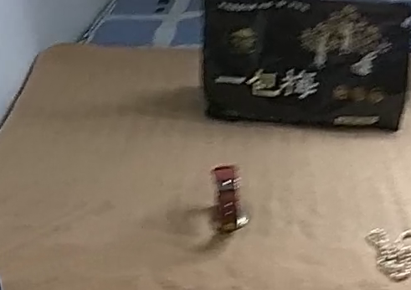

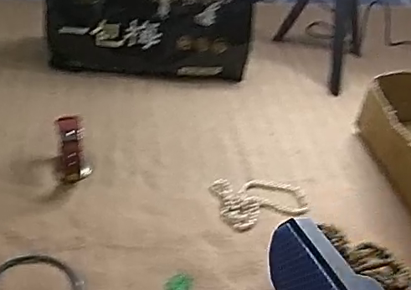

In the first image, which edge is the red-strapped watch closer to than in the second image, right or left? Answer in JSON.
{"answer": "right"}
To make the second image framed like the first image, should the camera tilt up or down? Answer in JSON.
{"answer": "up"}
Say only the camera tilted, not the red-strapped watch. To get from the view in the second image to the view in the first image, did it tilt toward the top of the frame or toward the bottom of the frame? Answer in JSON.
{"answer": "toward the top of the frame"}
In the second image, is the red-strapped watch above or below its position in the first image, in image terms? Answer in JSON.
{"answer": "above"}
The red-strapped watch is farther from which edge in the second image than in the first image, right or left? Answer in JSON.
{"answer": "right"}
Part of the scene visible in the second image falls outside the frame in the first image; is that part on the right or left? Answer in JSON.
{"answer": "right"}
